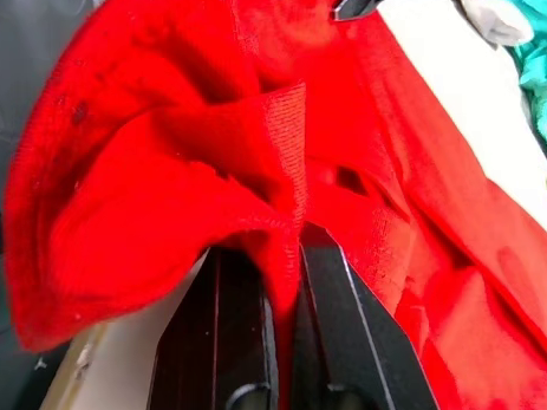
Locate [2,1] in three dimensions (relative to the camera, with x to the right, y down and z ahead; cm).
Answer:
(-15.8, -11.8, 25.2)

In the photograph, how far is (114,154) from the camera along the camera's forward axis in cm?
6.5

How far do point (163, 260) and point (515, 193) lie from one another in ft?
1.064

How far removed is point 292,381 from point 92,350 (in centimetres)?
6.2

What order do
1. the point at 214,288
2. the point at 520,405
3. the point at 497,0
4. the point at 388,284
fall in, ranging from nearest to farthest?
the point at 214,288, the point at 388,284, the point at 520,405, the point at 497,0

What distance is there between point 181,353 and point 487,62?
480mm

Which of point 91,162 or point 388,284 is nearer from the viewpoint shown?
point 91,162

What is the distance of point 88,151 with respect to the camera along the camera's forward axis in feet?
0.219

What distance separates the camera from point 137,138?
0.222 feet

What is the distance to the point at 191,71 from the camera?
7.1cm

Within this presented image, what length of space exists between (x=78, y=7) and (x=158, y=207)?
30.6 cm

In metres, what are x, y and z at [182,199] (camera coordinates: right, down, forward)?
(-0.013, -0.001, 0.064)

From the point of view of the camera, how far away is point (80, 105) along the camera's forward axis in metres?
0.062

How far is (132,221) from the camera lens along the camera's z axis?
0.197 ft

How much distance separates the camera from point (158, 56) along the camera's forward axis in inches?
2.66

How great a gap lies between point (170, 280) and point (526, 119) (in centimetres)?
46.2

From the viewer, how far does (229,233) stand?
65 millimetres

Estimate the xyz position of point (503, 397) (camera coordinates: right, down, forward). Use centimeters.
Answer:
(8.9, 7.5, 18.8)

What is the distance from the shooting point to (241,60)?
0.074 meters

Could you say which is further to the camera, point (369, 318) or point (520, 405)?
point (520, 405)

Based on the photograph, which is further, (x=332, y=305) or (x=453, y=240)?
(x=453, y=240)

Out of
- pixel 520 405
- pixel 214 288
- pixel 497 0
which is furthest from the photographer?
pixel 497 0

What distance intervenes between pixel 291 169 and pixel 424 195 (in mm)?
155
